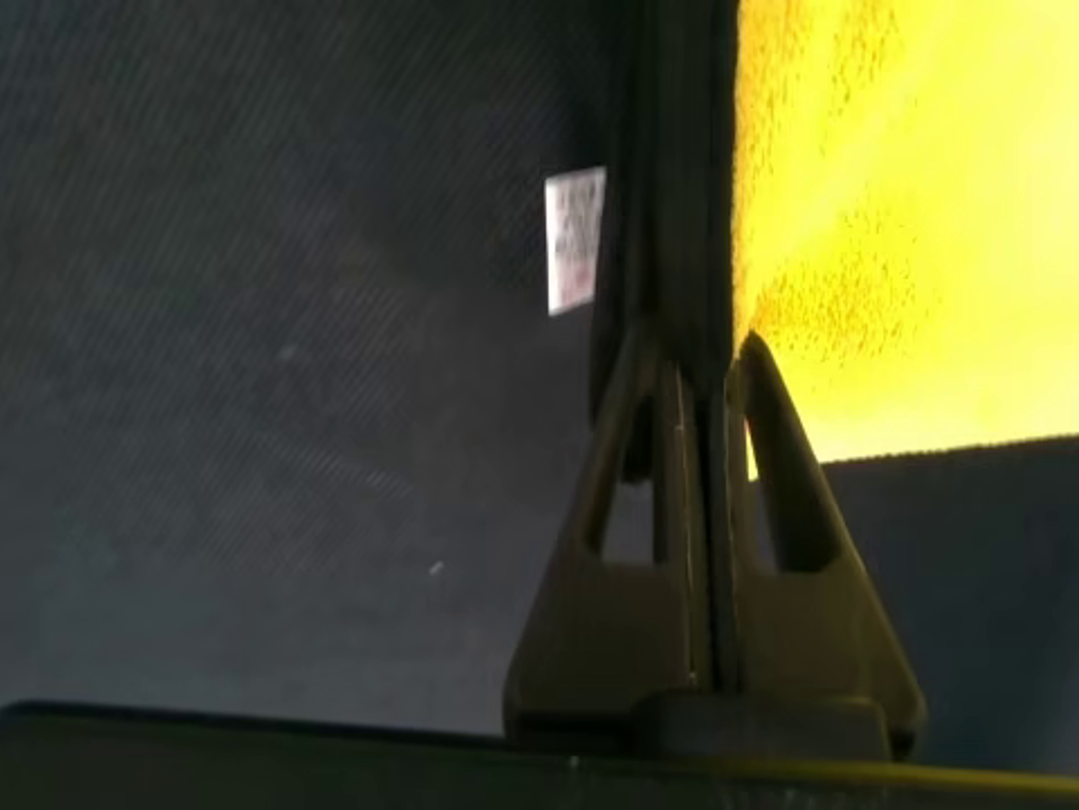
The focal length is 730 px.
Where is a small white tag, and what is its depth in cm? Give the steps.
Pixel: (574, 239)
Edge pixels: (575, 172), (575, 307)
Size in the image = 307 - 172 = 135 px
Physical size ≈ 2.8 cm
Depth = focal length · physical size / size in the image = 730 · 2.8 / 135 = 15.1 cm
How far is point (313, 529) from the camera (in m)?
0.182
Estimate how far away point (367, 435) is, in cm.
16.9
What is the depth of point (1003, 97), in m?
0.136
